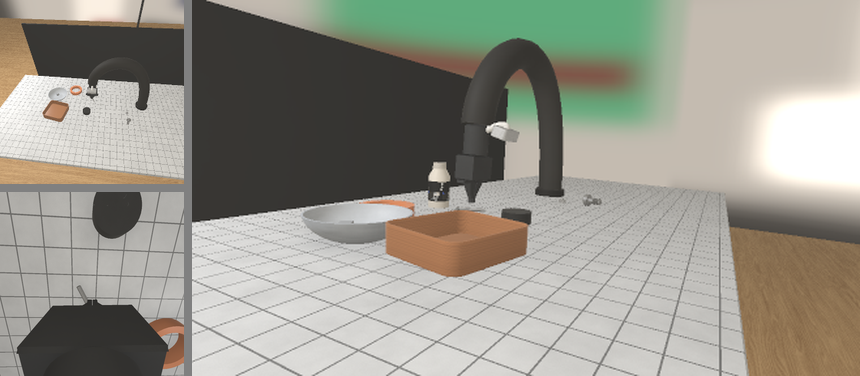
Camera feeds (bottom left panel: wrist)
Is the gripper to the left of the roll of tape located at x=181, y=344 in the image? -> yep
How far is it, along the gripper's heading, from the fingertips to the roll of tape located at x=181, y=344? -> Estimated 0.02 meters.
